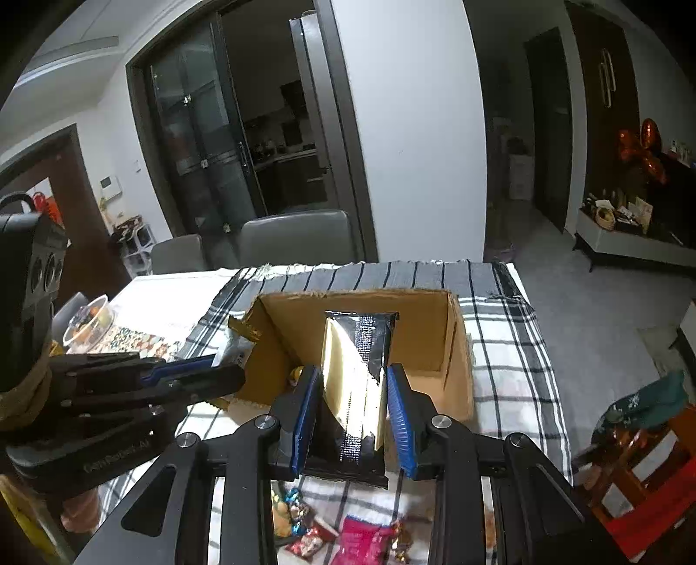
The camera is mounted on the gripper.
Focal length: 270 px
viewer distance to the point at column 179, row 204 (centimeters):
169
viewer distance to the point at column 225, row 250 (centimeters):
191
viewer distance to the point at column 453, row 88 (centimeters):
84
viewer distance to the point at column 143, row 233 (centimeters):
169
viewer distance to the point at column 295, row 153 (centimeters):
311
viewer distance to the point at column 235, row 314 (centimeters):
57
